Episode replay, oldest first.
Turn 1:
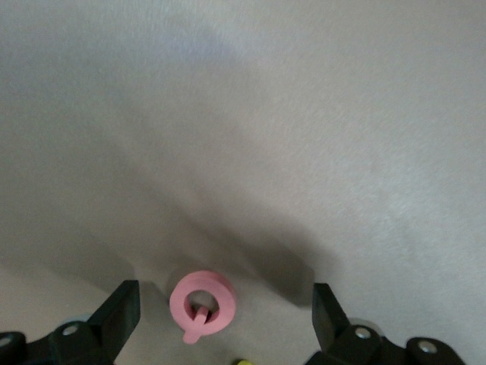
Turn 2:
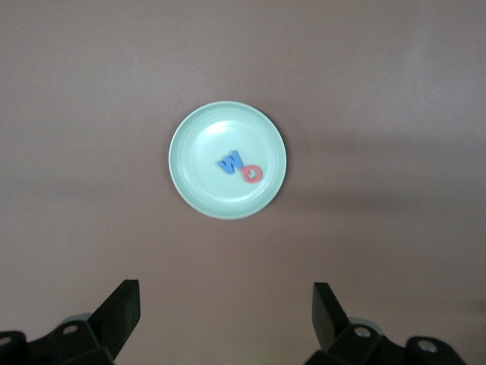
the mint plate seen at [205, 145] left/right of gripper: left
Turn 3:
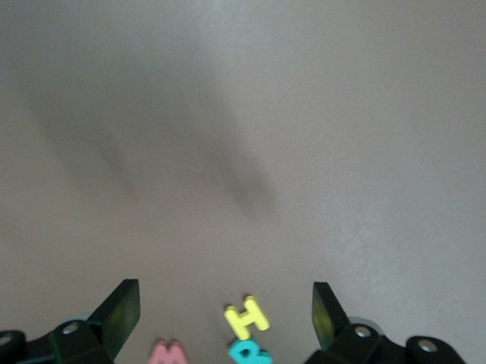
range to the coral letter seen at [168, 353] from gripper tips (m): 0.16
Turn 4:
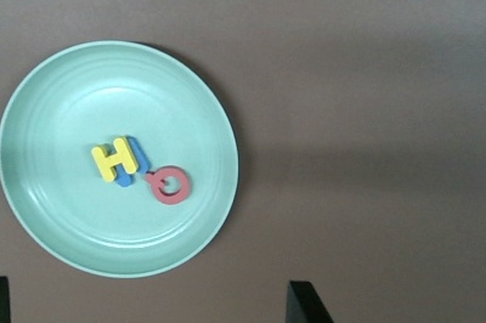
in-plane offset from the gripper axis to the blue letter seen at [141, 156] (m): left by 0.02; up by 0.02
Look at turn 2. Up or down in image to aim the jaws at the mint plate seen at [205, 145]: up
